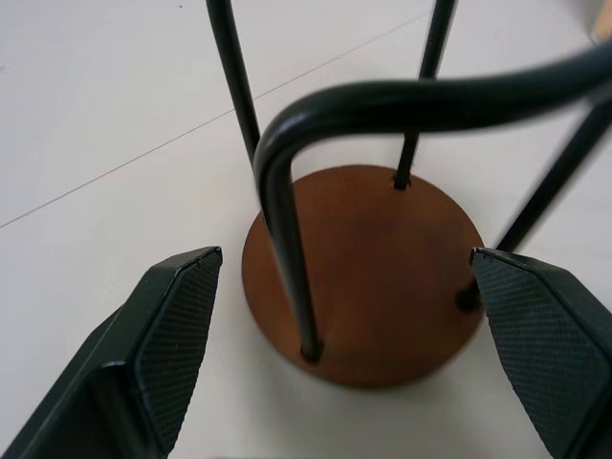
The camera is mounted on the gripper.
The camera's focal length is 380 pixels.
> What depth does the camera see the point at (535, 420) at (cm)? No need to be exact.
Its depth is about 7 centimetres.
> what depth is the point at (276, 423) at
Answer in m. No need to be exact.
Depth: 0.14 metres.
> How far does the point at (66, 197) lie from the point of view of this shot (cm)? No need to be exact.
Looks like 22 centimetres.
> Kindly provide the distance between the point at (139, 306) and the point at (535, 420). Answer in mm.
My estimate is 79 millimetres.
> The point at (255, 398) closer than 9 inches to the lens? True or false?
True.
